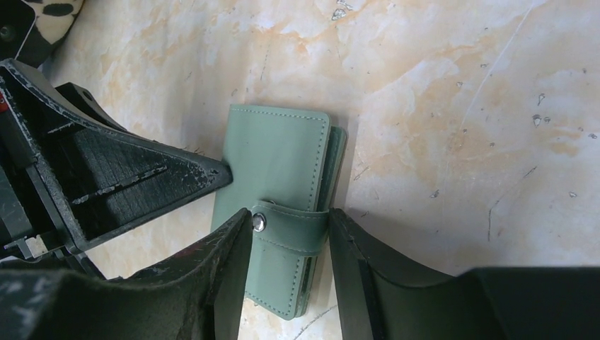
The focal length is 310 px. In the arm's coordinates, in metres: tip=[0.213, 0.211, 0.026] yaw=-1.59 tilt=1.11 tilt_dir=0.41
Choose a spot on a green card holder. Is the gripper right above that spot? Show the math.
Green card holder: pixel (284, 142)
Where the gripper would land: (293, 214)
Offset right in the picture ≈ -0.007 m
Offset up in the picture ≈ 0.037 m
Picture right, in the arm's axes = (cos(yaw), sin(yaw)) = (cos(-1.59), sin(-1.59)) = (-0.019, -1.000)
Picture up, in the arm's axes = (-sin(yaw), cos(yaw)) = (1.000, -0.019)
Move = offset right · picture right + offset up · picture up = -0.007 · (-0.019, -1.000) + 0.037 · (1.000, -0.019) = (0.037, 0.006) m
New position = tip + move = (0.213, 0.211) + (0.037, 0.006) = (0.250, 0.217) m
Distance to move = √(0.037² + 0.006²) = 0.037 m
Lined up (within 0.02 m)? 0.037 ≥ 0.02, so no
